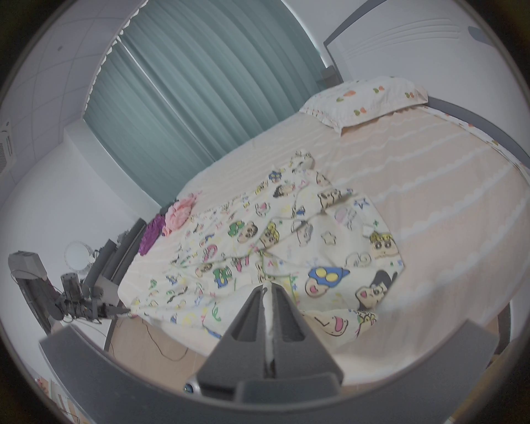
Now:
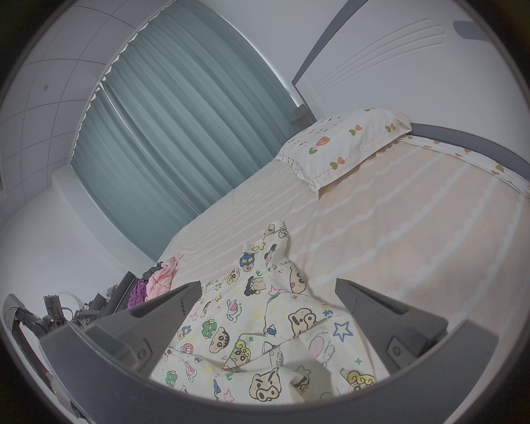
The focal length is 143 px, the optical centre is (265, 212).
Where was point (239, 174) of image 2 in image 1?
[259, 126]
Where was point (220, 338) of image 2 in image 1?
[249, 230]
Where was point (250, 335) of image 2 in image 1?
[280, 219]
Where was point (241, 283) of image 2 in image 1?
[270, 191]
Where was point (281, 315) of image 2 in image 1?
[311, 196]
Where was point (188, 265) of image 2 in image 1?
[209, 196]
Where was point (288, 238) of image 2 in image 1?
[312, 160]
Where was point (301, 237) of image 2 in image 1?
[324, 159]
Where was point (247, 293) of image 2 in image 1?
[275, 196]
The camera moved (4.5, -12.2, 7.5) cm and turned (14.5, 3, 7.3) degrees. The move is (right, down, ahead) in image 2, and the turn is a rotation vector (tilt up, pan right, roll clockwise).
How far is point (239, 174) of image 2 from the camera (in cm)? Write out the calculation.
Match in image 1: (259, 126)
Lens distortion: too large to triangulate
Depth by eye ~ 154.1 cm
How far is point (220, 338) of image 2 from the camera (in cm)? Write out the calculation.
Match in image 1: (249, 230)
Lens distortion: too large to triangulate
Depth by eye ~ 21.5 cm
